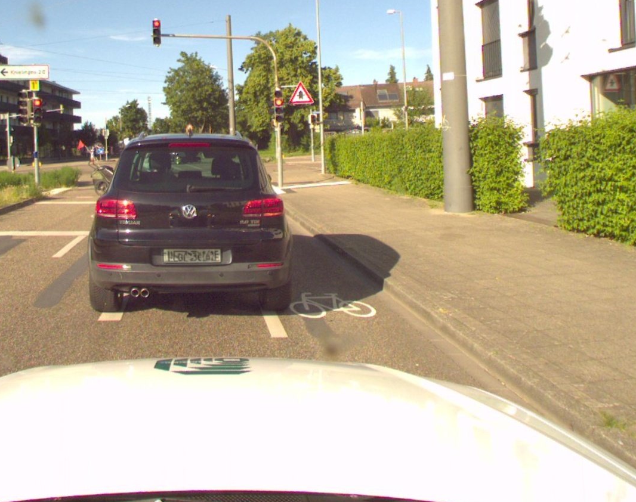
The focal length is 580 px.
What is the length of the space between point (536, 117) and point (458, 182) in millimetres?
6134

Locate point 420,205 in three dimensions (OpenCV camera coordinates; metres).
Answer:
(1.97, -0.96, 12.65)

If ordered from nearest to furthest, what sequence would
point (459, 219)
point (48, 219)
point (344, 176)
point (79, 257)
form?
point (79, 257) < point (459, 219) < point (48, 219) < point (344, 176)

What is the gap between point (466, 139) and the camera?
11312mm

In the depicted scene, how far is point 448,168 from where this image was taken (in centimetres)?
1143

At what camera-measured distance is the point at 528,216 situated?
10.7 metres

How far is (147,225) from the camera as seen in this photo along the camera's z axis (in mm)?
4800

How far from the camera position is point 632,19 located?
12.8 m

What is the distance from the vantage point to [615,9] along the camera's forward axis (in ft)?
42.1

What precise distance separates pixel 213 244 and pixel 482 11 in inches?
636

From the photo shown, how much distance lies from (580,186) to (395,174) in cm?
722

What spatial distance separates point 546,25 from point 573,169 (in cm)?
769

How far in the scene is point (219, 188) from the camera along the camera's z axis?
15.7 ft

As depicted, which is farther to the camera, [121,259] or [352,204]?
[352,204]

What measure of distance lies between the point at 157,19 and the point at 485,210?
484 inches

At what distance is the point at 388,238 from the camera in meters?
8.78

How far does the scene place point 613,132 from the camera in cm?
783

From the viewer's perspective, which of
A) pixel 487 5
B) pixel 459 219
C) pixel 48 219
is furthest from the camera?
pixel 487 5

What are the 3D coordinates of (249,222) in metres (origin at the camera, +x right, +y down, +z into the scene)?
(-0.59, -0.23, 4.79)

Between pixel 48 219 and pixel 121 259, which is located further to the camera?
pixel 48 219

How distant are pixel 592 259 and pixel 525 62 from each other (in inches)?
409

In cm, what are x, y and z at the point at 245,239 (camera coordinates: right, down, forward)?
(-63, -9, 491)

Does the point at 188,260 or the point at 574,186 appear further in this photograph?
the point at 574,186
